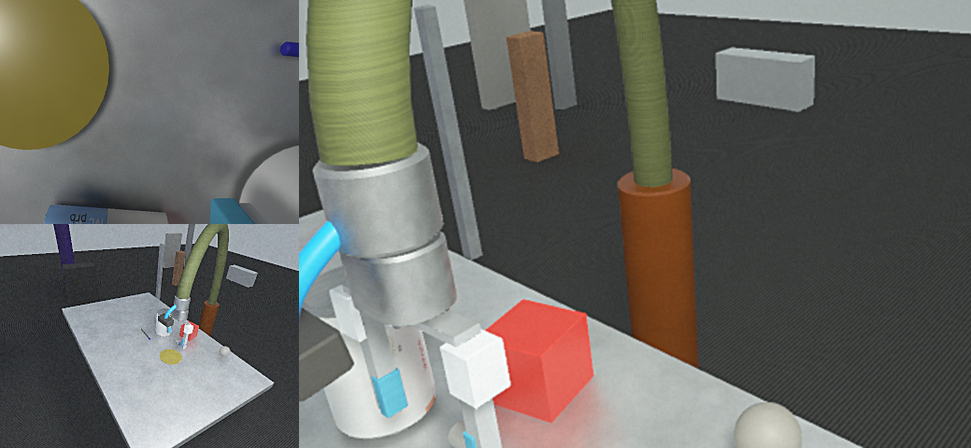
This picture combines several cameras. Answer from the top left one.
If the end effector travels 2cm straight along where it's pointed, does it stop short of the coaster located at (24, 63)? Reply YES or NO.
YES
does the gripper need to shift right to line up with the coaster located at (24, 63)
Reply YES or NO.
NO
